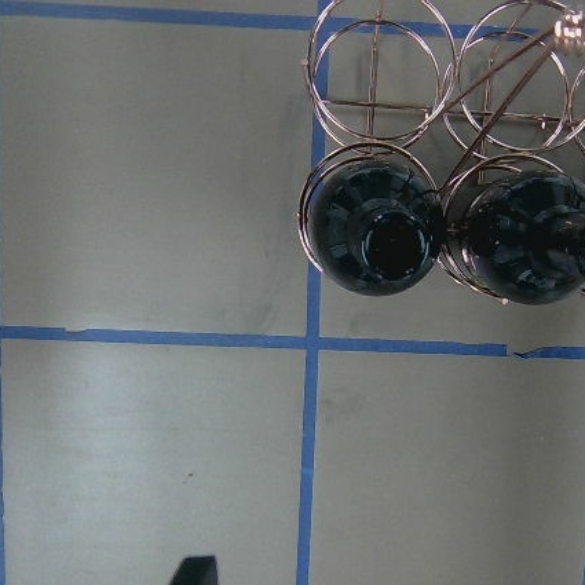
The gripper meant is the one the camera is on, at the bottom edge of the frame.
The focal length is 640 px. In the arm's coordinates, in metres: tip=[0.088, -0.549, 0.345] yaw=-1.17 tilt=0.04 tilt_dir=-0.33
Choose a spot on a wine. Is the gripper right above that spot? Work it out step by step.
Wine: pixel (392, 240)
Where the gripper would land: (366, 377)
Gap right in the picture ≈ 0.003 m
Gap up in the picture ≈ 0.088 m
Picture right, in the arm's axes = (cos(yaw), sin(yaw)) = (cos(-1.17), sin(-1.17)) = (0.390, -0.921)
Picture up, in the arm's axes = (-sin(yaw), cos(yaw)) = (0.921, 0.390)
Move = gap right × picture right + gap up × picture up = 0.003 × (0.390, -0.921) + 0.088 × (0.921, 0.390) = (0.082, 0.032) m
Target = tip + move = (0.088, -0.549) + (0.082, 0.032) = (0.170, -0.517) m
Length of the move = √(0.082² + 0.032²) = 0.088 m
Lined up (within 0.02 m)? 0.088 ≥ 0.02, so no
